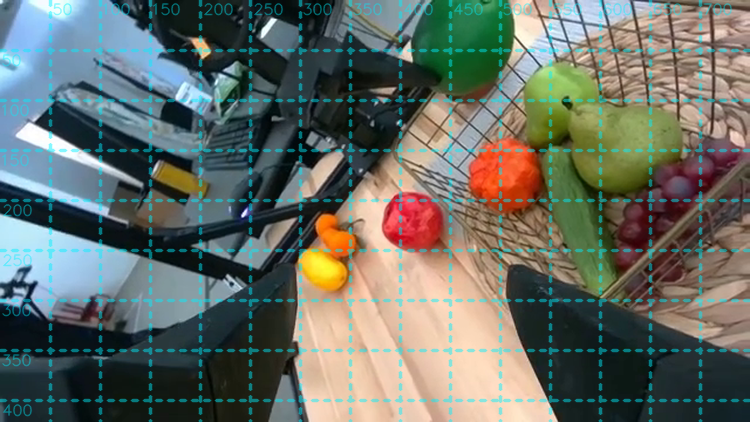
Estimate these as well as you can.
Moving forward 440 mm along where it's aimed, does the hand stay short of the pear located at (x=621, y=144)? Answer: No
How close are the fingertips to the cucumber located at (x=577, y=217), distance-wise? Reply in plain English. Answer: About 291 mm.
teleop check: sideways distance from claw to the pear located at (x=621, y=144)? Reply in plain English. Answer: Close to 194 mm to the right.
